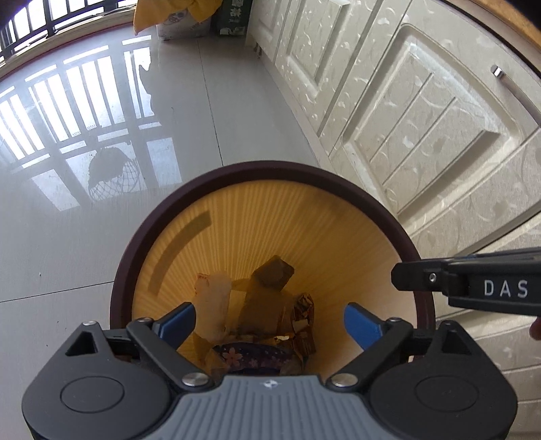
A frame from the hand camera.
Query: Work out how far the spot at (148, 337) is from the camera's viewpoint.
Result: 8.1 centimetres
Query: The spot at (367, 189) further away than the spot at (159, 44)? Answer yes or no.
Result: no
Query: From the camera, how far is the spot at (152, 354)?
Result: 7.0 centimetres
